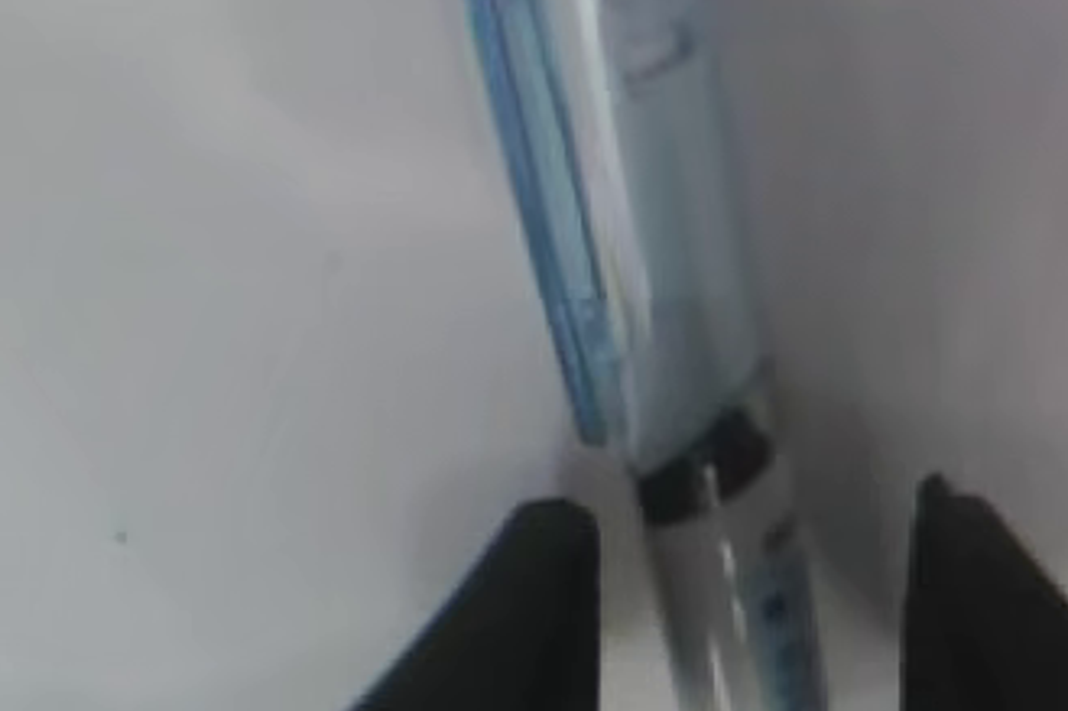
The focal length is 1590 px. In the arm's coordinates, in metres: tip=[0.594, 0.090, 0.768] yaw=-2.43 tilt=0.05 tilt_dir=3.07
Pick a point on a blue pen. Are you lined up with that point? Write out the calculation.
Blue pen: at (663, 446)
Where the gripper would land: (756, 611)
Error right in the image: about -0.007 m
Error up in the image: about 0.017 m
Image right, in the arm's axes = (cos(yaw), sin(yaw)) = (cos(-2.43), sin(-2.43)) = (-0.757, -0.653)
Image up, in the arm's axes = (-sin(yaw), cos(yaw)) = (0.653, -0.757)
Move = error right * image right + error up * image up = -0.007 * (-0.757, -0.653) + 0.017 * (0.653, -0.757) = (0.016, -0.008) m
New position = tip + move = (0.594, 0.090) + (0.016, -0.008) = (0.610, 0.082) m
Length of the move = sqrt(0.016^2 + (-0.008)^2) = 0.018 m
Lined up (within 0.02 m)? 0.018 < 0.02, so yes
